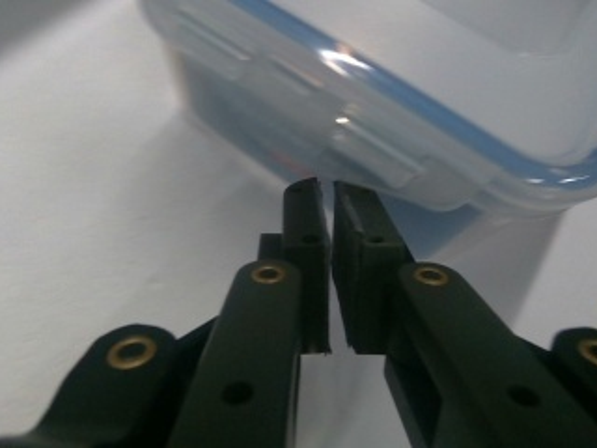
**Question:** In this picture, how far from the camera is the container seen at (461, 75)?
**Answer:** It's about 6.7 inches away.

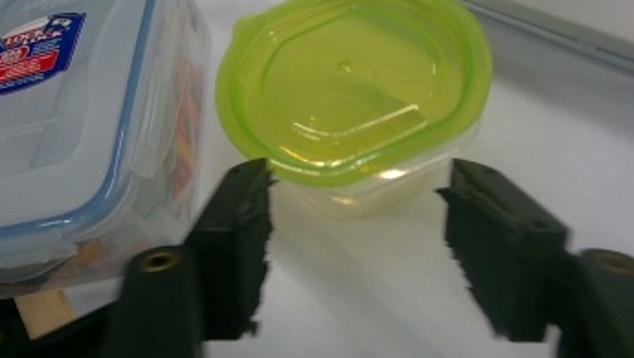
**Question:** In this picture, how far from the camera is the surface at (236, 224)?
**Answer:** It's about 2.9 inches away.

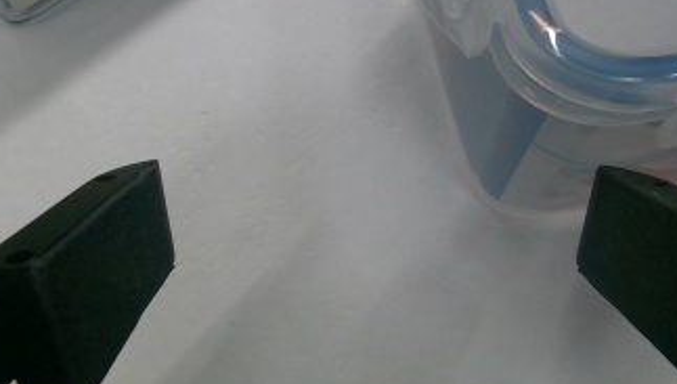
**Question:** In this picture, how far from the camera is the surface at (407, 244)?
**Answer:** It's about 5.1 inches away.

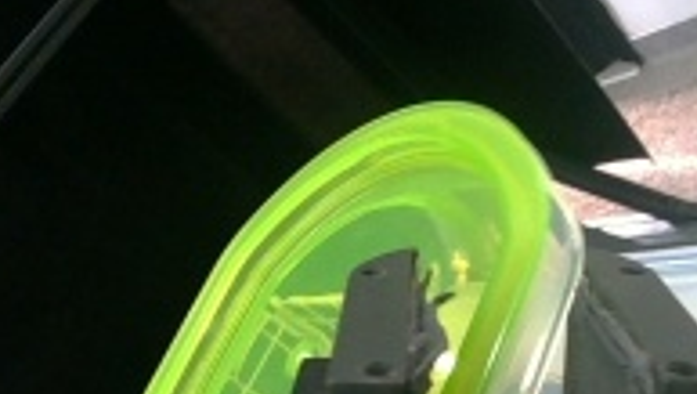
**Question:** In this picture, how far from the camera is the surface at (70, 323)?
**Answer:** It's about 46.3 inches away.

